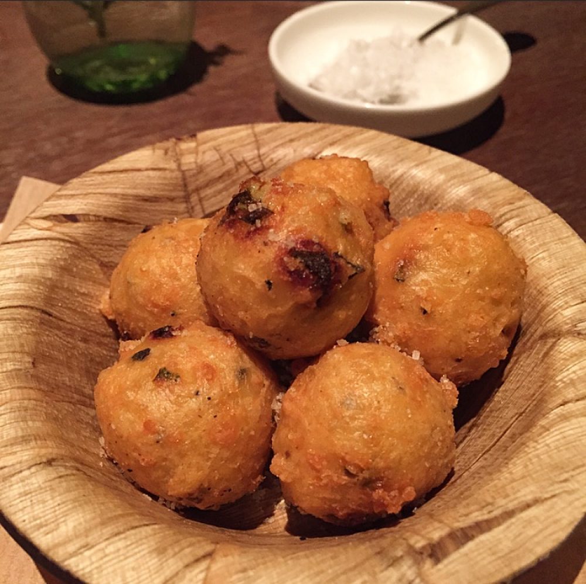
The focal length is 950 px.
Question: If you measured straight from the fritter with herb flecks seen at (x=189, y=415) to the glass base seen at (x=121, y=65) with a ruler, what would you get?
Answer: 19.3 centimetres

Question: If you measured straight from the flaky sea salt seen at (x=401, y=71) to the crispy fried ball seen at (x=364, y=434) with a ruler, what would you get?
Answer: 18.4 centimetres

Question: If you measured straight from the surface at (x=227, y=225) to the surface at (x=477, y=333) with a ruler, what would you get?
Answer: 5.8 centimetres

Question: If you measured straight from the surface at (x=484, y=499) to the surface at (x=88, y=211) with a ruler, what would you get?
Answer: 11.6 centimetres

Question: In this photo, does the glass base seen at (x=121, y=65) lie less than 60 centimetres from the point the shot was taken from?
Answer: Yes

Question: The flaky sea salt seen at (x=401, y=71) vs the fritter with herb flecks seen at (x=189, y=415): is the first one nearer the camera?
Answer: No

